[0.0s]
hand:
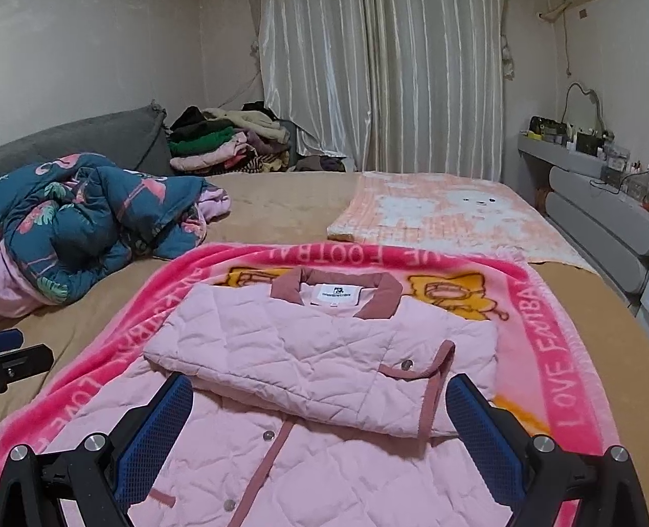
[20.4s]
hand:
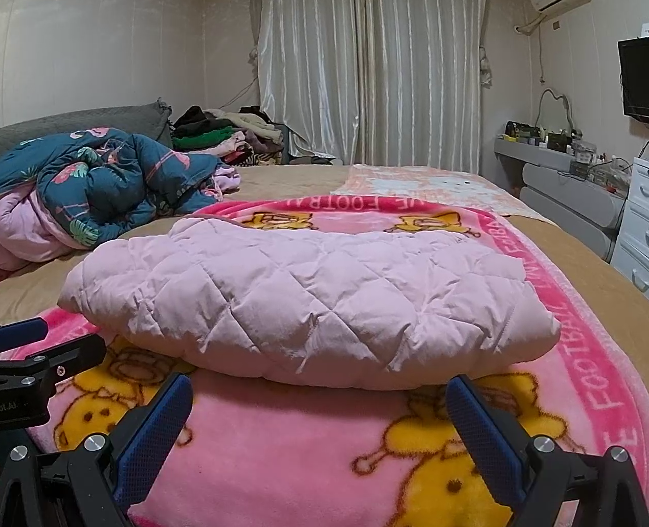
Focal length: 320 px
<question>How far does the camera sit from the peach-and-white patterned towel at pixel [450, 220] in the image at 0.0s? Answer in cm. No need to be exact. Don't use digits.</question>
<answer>ninety-six centimetres</answer>
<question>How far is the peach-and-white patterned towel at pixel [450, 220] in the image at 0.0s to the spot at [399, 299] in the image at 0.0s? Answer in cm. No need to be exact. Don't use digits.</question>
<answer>fifty-six centimetres</answer>
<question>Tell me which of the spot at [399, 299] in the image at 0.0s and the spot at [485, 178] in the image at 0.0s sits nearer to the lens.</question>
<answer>the spot at [399, 299] in the image at 0.0s</answer>
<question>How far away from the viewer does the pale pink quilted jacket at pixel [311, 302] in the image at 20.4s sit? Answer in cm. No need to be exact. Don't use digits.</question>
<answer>twenty-eight centimetres</answer>
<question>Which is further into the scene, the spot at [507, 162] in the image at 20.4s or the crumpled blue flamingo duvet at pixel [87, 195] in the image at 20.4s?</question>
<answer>the spot at [507, 162] in the image at 20.4s</answer>
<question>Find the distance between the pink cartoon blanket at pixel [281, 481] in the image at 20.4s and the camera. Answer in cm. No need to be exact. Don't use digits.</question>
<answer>twenty centimetres</answer>
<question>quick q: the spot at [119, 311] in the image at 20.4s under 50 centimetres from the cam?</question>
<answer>yes</answer>
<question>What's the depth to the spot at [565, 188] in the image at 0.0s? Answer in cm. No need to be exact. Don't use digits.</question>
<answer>one hundred fifty-seven centimetres</answer>
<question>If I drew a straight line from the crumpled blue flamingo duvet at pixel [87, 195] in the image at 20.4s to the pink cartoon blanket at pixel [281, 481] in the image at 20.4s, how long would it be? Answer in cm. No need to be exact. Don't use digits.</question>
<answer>one hundred three centimetres</answer>
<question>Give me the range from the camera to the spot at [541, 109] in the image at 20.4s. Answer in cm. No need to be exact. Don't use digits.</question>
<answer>two hundred nineteen centimetres</answer>
